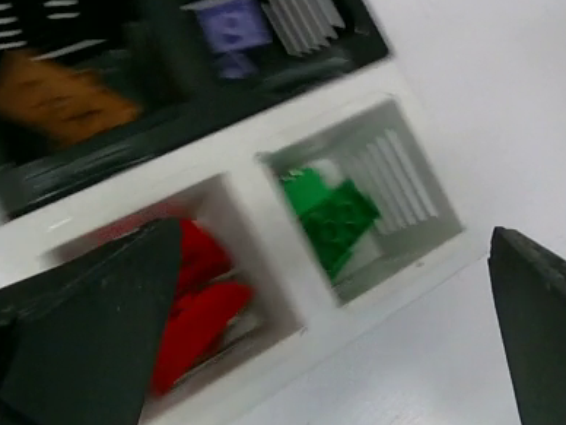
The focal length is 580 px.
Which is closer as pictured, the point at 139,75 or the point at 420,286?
the point at 420,286

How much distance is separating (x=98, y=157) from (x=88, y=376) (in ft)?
0.48

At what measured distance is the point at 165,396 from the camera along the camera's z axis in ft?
0.81

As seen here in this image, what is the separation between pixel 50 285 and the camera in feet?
0.34

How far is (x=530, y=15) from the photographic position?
46.8 centimetres

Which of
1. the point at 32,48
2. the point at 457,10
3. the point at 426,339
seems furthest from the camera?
the point at 457,10

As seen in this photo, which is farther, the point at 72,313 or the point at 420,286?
the point at 420,286

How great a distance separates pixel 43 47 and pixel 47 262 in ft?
0.45

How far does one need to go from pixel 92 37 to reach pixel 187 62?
0.327 ft

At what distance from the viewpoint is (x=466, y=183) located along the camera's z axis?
42.4 cm

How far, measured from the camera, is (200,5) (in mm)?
344

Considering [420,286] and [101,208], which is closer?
[101,208]

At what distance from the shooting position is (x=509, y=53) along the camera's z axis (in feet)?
1.50

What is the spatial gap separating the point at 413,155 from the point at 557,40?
0.28m

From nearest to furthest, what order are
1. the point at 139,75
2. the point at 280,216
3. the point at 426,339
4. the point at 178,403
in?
the point at 178,403 → the point at 280,216 → the point at 139,75 → the point at 426,339

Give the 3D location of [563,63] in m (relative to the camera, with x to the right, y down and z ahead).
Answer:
(0.245, -0.130, 0.468)

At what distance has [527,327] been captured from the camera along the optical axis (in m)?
0.11

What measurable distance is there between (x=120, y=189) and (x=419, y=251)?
14.4cm

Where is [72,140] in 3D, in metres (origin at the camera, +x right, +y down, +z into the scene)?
(-0.119, -0.042, 0.342)

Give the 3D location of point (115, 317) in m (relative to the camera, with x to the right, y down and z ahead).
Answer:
(-0.032, 0.020, 0.118)

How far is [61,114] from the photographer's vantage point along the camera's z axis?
1.116ft

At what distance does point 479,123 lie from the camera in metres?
0.44

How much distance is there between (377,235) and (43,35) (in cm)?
21.8
